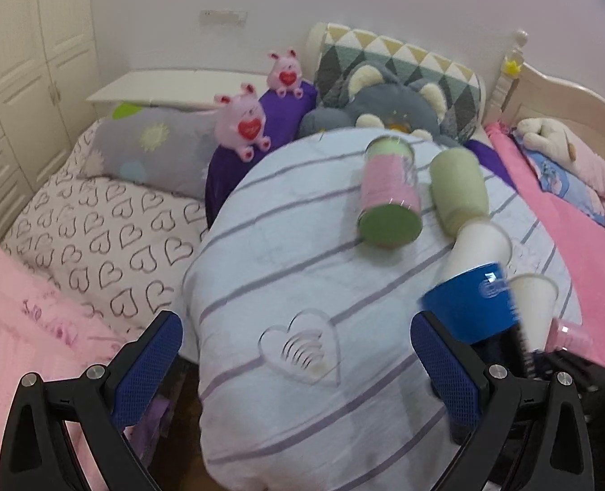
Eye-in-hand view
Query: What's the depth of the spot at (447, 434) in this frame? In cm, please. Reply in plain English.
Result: 17.5 centimetres from the camera.
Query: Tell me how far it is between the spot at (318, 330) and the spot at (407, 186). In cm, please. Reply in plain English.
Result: I get 16.1 centimetres.
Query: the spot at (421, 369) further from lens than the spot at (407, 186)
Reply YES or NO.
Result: NO
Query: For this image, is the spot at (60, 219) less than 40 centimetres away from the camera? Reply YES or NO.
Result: NO
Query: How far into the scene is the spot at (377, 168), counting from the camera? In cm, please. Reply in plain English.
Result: 28.4 centimetres or so.
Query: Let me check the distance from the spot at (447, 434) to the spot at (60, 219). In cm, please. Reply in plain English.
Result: Estimated: 117.0 centimetres.
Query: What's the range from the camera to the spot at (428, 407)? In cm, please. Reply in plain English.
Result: Estimated at 19.1 centimetres.
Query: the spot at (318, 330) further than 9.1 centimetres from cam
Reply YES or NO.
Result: YES
